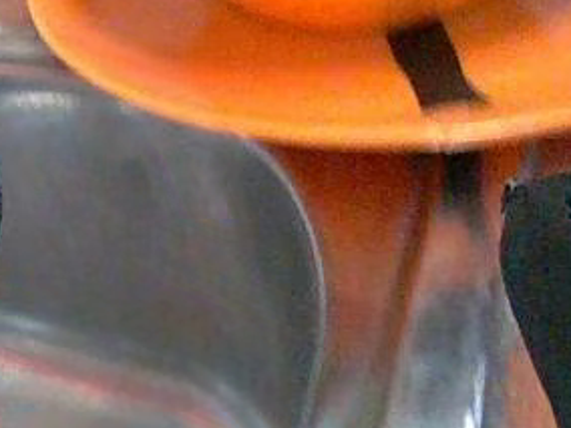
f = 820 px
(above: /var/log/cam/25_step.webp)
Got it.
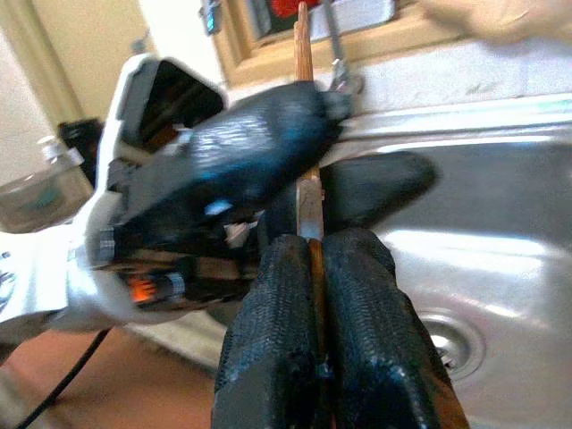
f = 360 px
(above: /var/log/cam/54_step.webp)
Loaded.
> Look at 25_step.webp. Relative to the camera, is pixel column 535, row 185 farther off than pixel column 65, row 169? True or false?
False
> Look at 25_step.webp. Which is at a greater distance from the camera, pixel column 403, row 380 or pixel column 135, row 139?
Pixel column 135, row 139
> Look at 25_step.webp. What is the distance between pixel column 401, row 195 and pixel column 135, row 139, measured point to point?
0.098 metres
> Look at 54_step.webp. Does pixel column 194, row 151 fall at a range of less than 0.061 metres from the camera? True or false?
False
